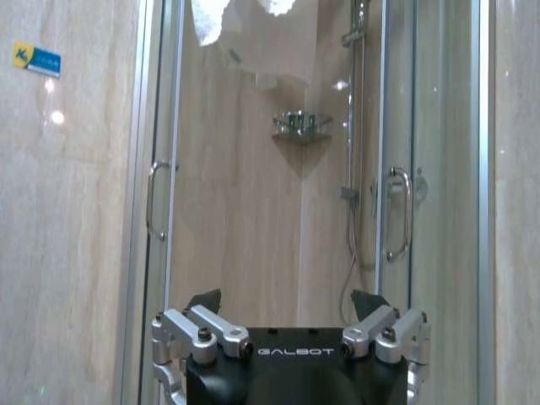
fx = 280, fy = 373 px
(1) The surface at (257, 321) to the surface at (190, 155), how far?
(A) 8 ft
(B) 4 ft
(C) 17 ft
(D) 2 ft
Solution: (D) 2 ft
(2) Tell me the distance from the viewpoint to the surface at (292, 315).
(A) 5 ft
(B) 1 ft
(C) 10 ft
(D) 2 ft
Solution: (A) 5 ft
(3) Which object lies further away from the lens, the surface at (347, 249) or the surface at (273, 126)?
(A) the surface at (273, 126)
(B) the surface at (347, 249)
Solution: (A) the surface at (273, 126)
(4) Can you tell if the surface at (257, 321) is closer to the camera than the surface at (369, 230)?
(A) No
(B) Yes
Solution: (A) No
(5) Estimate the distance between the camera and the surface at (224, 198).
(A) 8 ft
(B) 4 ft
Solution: (B) 4 ft
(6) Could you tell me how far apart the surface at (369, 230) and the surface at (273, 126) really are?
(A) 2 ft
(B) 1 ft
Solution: (A) 2 ft
